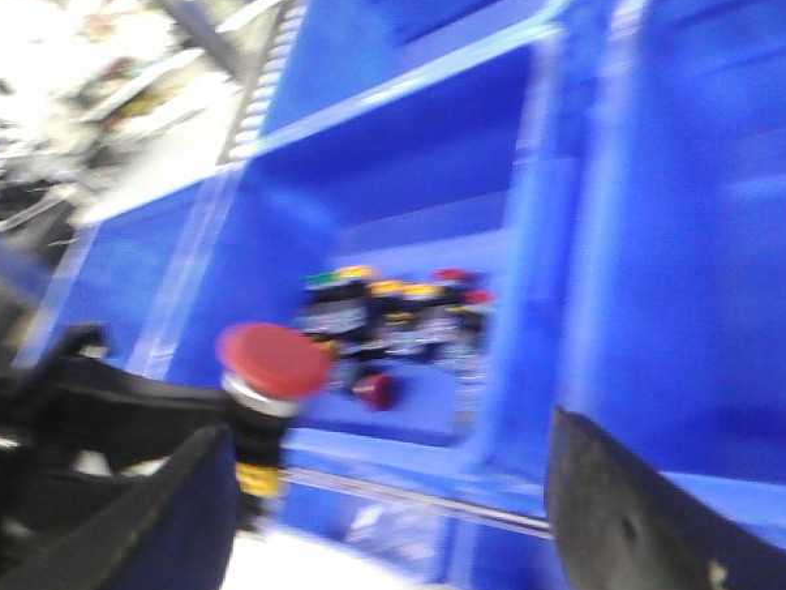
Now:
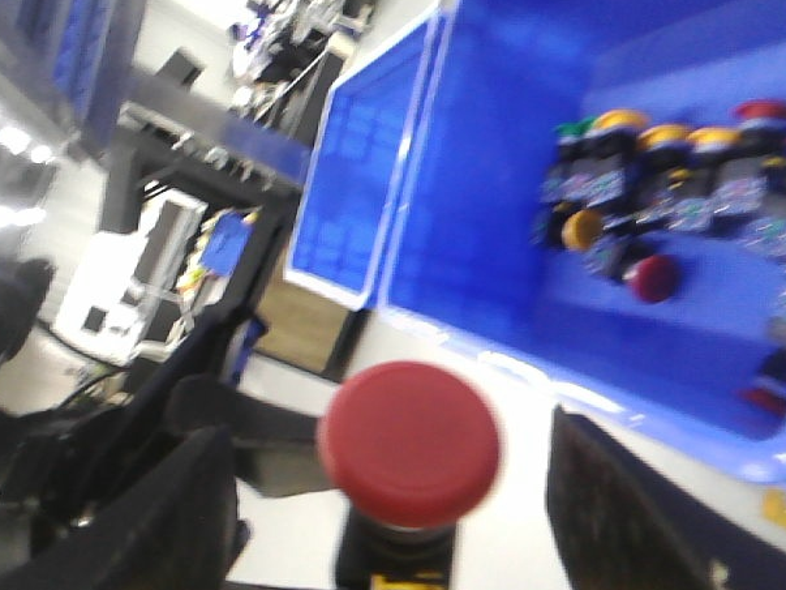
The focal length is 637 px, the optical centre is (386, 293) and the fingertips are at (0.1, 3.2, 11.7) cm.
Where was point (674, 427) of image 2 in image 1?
[397, 455]
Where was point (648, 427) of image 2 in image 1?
[379, 458]
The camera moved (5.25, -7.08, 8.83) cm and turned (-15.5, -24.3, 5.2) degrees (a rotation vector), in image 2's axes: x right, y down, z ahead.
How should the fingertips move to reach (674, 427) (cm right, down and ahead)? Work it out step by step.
Match in image 1: (397, 455)
Lens distortion: small
Corrected for the turn = (397, 455) rotated by (15.5, 24.3, -5.2) degrees = (691, 270)
Disparity in y = 270 - 427 = -157 px
Pixels from centre = 270 - 293 = -23 px
Depth = (focal length * move down - pixels from centre * move ahead) / disparity = (637 * (-7.08) - (-23) * 8.83) / (-157) = (-4509.96 - (-203.09)) / (-157) = -4306.87 / (-157) = 27.4 cm
Right of the camera ~ 12.3 cm
Down from the camera ~ 5.7 cm
Offset = (right, down, depth) - fingertips = (12.3, 5.7, 27.4) - (0.1, 3.2, 11.7) = (12.2, 2.5, 15.7) cm
Would the fingertips close on that exact spot? no
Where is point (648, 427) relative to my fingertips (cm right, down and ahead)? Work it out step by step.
Match in image 1: (379, 458)
Lens distortion: small
Corrected for the turn = (379, 458) rotated by (15.5, 24.3, -5.2) degrees = (670, 274)
Disparity in y = 274 - 427 = -153 px
Pixels from centre = 274 - 293 = -19 px
Depth = (focal length * move down - pixels from centre * move ahead) / disparity = (637 * (-7.08) - (-19) * 8.83) / (-153) = (-4509.96 - (-167.77)) / (-153) = -4342.19 / (-153) = 28.4 cm
Right of the camera = (x - centre x) * depth / focal length = (648 - 386) * 28.4 / 637 = 11.7 cm
Down from the camera = (y - centre y) * depth / focal length = (427 - 293) * 28.4 / 637 = 6.0 cm
Offset = (right, down, depth) - fingertips = (11.7, 6.0, 28.4) - (0.1, 3.2, 11.7) = (11.6, 2.8, 16.7) cm
Would the fingertips close on that exact spot? no
